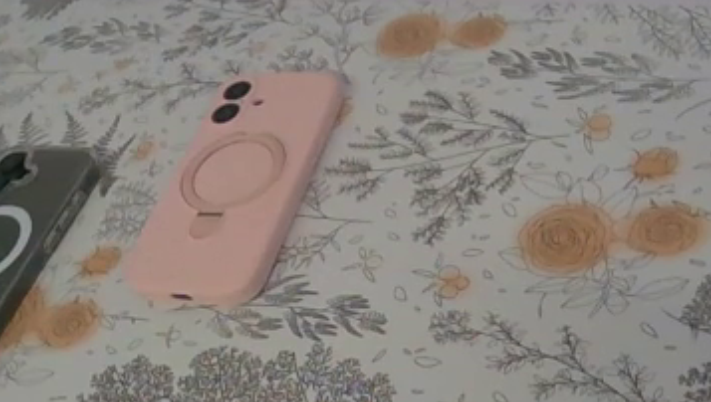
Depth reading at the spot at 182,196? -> about 44.1 centimeters
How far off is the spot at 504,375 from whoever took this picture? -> about 32.7 centimeters
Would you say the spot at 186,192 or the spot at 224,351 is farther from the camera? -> the spot at 186,192
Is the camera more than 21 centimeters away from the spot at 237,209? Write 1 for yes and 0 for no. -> 1
